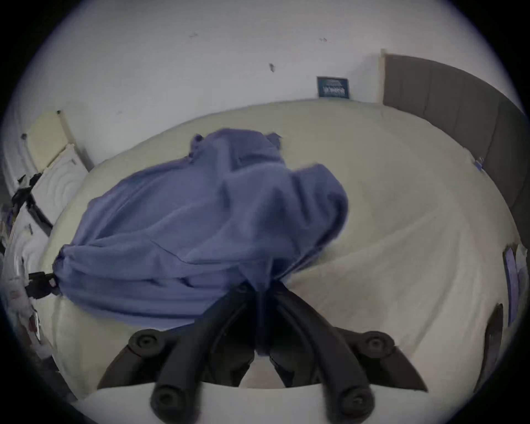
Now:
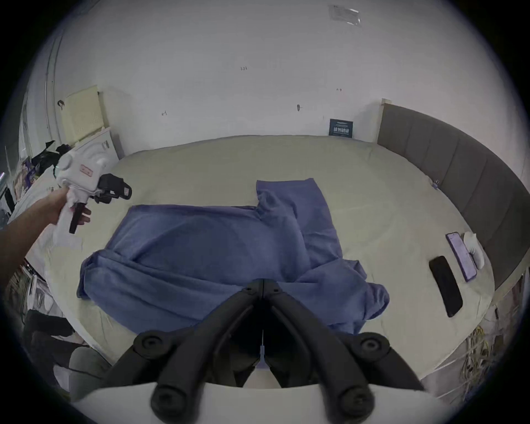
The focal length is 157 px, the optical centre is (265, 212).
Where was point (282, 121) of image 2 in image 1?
[253, 88]
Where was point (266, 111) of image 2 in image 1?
[230, 79]
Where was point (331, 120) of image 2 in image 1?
[319, 78]
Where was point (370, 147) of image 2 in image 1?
[376, 108]
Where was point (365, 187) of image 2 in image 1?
[394, 174]
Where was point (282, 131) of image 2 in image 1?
[255, 101]
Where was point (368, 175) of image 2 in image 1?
[391, 148]
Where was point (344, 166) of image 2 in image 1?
[346, 134]
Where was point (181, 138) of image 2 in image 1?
[141, 136]
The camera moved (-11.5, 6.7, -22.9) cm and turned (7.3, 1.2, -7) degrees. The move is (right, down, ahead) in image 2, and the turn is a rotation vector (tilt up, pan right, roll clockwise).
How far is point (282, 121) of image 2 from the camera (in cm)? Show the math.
In image 1: (253, 88)
Lens distortion: too large to triangulate
Depth by eye ≈ 90.8 cm
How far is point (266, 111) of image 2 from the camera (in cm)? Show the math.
In image 1: (230, 79)
Lens distortion: too large to triangulate
Depth by eye ≈ 87.2 cm
